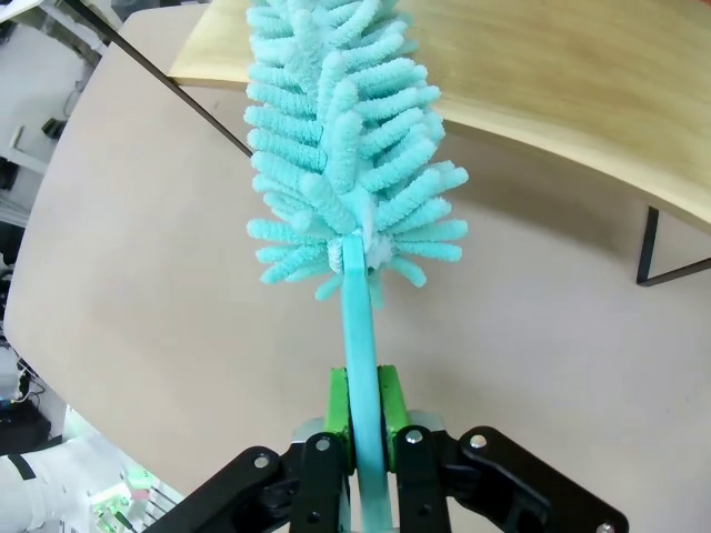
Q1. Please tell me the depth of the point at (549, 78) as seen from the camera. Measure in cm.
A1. 18.1 centimeters.

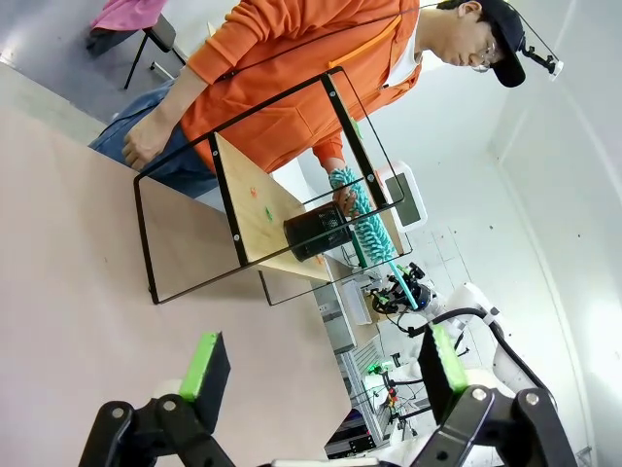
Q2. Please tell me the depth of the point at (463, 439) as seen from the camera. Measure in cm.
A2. 6.9 centimeters.

